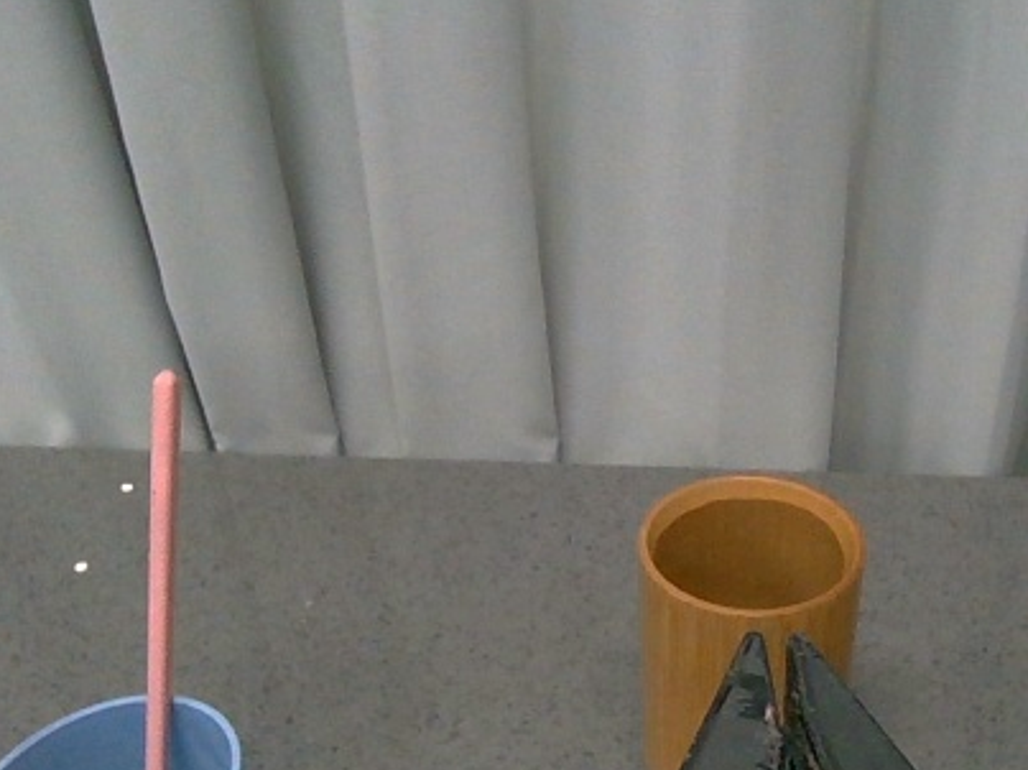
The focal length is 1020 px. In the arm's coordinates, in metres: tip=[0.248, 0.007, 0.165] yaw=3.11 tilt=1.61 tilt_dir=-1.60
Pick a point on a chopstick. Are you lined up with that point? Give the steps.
Chopstick: at (159, 600)
Going straight down, the gripper lands: below the image
Error right in the image ≈ -0.152 m
Error up in the image ≈ 0.145 m
Image right, in the arm's axes = (cos(yaw), sin(yaw)) = (cos(3.11), sin(3.11)) = (-1.000, 0.032)
Image up, in the arm's axes = (-sin(yaw), cos(yaw)) = (-0.032, -1.000)
Move = error right × image right + error up × image up = -0.152 × (-1.000, 0.032) + 0.145 × (-0.032, -1.000) = (0.147, -0.150) m
Goal = tip + move = (0.248, 0.007) + (0.147, -0.150) = (0.395, -0.143) m
Length of the move = √(0.147² + (-0.150)²) = 0.210 m
Lined up (within 0.02 m)? 0.210 ≥ 0.02, so no
